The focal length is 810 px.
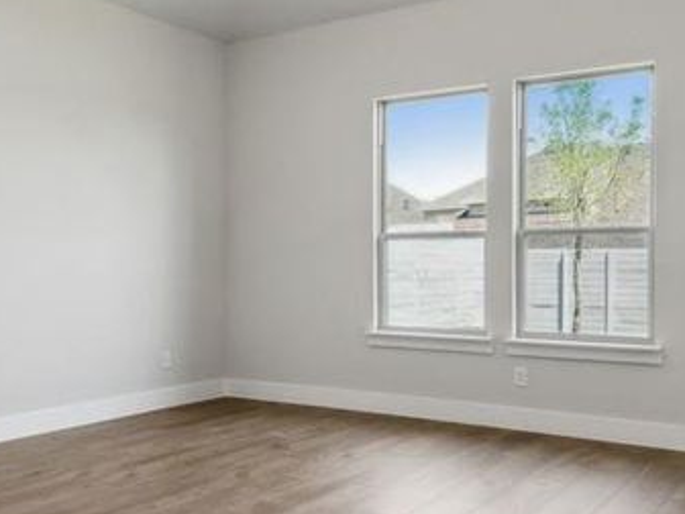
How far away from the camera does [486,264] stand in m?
5.74

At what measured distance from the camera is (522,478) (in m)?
4.26

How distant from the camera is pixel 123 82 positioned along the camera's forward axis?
5867mm

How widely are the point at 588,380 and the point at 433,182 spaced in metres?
1.74

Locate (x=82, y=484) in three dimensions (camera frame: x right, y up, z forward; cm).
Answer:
(-132, -115, 392)

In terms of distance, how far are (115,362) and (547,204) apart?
319cm

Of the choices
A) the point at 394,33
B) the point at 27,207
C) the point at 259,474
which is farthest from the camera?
the point at 394,33

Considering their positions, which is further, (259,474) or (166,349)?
(166,349)

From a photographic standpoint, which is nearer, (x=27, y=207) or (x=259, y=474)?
(x=259, y=474)

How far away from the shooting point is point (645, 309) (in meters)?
5.25

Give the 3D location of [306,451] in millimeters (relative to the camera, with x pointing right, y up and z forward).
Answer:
(-233, -1149, 4758)

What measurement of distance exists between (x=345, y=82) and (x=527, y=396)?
8.76 feet

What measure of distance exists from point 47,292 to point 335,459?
2223 mm

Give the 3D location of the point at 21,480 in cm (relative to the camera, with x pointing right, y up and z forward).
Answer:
(-165, -115, 395)

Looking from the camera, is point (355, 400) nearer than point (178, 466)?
No

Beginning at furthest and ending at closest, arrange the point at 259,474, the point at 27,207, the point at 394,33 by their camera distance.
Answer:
the point at 394,33 > the point at 27,207 > the point at 259,474

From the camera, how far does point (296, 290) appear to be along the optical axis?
21.2ft

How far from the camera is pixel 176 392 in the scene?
6267 millimetres

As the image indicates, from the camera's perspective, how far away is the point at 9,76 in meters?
4.98

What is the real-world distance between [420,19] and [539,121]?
116 cm

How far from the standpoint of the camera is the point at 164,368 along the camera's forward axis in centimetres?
619

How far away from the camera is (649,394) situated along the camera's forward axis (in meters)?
5.15

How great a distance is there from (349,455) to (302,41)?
3.41 metres
